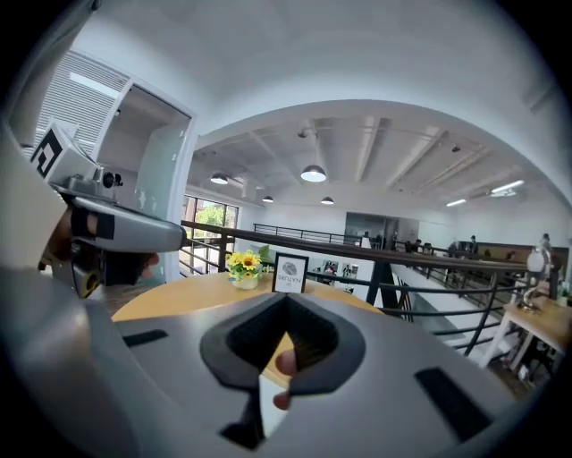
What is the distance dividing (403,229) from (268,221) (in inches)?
229.69

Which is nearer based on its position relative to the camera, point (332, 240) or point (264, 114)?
point (264, 114)

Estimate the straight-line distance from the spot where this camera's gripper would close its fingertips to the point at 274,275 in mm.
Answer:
500

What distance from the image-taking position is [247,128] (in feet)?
4.020

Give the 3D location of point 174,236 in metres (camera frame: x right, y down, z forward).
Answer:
(-0.092, 0.007, 0.093)

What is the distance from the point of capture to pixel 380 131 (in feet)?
7.544

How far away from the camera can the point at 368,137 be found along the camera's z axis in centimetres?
260.6

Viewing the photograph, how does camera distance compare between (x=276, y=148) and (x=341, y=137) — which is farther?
(x=276, y=148)

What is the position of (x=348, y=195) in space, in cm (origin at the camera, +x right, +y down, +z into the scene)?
(259.3, -136.4, 525.0)

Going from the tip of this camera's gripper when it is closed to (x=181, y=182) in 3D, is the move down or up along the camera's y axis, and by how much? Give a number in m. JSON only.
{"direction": "up", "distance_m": 0.572}

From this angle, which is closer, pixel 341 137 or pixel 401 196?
pixel 341 137

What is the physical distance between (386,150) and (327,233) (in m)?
3.754

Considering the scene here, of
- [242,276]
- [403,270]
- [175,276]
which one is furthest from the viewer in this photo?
[403,270]

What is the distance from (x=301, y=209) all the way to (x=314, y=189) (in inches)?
41.12

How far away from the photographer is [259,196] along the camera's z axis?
5.783 m

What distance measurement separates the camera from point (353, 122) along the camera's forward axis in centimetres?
225.9

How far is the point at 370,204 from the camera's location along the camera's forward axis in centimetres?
493.4

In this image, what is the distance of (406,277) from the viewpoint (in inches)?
126.81

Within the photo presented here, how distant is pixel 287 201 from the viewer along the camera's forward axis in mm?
5744

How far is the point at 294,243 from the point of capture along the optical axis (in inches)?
35.60

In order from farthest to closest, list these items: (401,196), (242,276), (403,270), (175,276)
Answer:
(401,196), (403,270), (175,276), (242,276)

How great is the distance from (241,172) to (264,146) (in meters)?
1.616

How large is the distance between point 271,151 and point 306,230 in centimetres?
350.1

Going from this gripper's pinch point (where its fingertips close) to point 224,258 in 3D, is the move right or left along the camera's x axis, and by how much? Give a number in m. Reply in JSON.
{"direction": "left", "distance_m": 0.590}

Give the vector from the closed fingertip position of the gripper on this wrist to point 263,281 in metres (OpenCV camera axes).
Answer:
(-0.115, 0.232, 0.581)

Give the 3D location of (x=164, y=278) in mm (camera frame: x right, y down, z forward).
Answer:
(-1426, 591, 1202)

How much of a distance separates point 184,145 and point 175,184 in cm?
47.9
